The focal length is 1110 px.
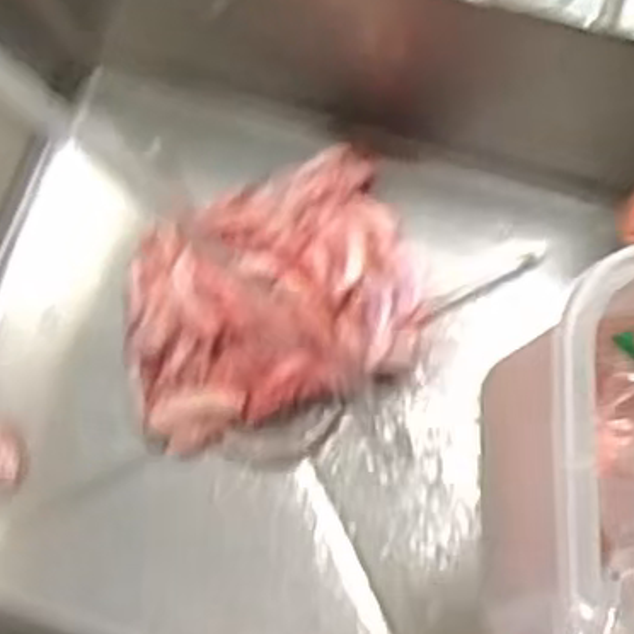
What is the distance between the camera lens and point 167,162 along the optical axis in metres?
0.94

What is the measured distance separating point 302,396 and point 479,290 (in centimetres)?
16.2

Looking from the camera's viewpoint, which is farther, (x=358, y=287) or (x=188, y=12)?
(x=188, y=12)

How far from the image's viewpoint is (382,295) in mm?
785

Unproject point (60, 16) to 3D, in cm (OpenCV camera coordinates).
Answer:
(-19.3, -22.9, 88.7)

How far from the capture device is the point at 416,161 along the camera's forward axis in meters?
0.87

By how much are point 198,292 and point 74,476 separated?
0.17 metres

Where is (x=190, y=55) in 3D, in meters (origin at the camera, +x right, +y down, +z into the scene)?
(-0.099, -0.208, 0.912)

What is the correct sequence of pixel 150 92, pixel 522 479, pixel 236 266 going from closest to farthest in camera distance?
pixel 522 479, pixel 236 266, pixel 150 92

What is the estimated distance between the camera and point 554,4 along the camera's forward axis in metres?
0.64

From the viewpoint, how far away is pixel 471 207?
34.09 inches

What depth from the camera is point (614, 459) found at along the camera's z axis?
40.7 cm

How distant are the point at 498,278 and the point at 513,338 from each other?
5.5cm

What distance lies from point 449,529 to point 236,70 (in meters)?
0.40

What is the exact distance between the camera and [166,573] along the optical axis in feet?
2.66

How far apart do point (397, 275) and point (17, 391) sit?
0.997ft

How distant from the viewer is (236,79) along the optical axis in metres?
0.91

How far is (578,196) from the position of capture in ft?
2.76

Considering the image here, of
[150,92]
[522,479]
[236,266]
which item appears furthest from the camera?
[150,92]

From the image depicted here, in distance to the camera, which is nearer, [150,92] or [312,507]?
[312,507]

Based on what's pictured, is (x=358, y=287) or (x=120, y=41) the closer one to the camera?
(x=358, y=287)

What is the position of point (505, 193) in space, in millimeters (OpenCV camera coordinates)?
(147, -97, 859)

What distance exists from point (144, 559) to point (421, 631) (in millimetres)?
209
